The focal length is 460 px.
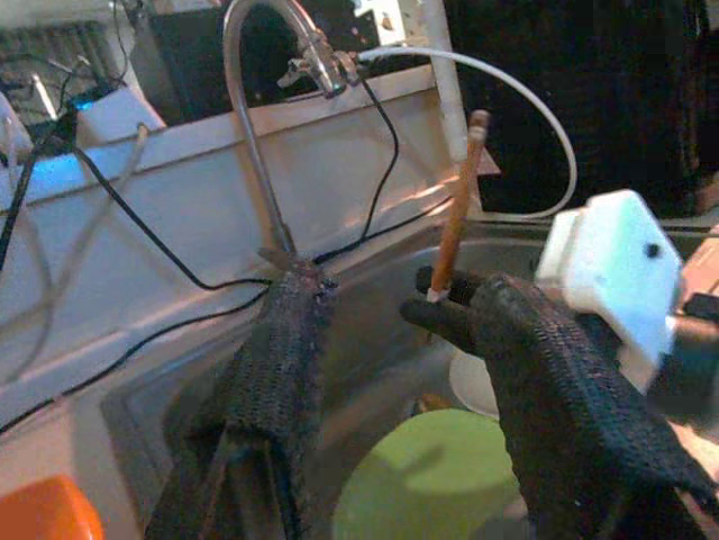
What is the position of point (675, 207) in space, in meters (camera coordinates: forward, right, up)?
(0.496, 0.346, 0.077)

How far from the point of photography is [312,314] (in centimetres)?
8.6

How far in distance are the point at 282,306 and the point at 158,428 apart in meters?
0.372

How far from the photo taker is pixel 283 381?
6.7 cm

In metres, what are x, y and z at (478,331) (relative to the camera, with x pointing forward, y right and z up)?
(0.101, 0.026, -0.012)

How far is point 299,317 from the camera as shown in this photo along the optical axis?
3.20 inches

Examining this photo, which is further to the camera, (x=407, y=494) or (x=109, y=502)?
(x=407, y=494)

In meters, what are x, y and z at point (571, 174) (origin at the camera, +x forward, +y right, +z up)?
(0.504, 0.234, 0.114)

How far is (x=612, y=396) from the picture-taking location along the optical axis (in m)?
0.063

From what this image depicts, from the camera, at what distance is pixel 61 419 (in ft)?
1.443

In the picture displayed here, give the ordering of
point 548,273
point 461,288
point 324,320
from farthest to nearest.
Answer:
point 461,288 → point 548,273 → point 324,320

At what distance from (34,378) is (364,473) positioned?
35.8cm

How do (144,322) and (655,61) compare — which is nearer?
(655,61)

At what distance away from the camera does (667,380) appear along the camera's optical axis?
0.164m

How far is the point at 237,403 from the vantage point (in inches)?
2.50

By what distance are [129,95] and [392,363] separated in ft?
1.476

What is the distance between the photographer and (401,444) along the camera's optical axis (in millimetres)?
514

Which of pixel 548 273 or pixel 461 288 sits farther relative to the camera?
pixel 461 288

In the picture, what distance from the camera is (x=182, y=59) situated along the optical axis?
1.905 feet

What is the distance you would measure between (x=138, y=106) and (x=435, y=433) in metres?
0.476

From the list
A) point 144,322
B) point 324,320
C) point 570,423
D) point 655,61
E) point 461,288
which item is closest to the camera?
point 570,423

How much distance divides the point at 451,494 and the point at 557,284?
14.33 inches

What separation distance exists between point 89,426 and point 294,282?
1.395 feet
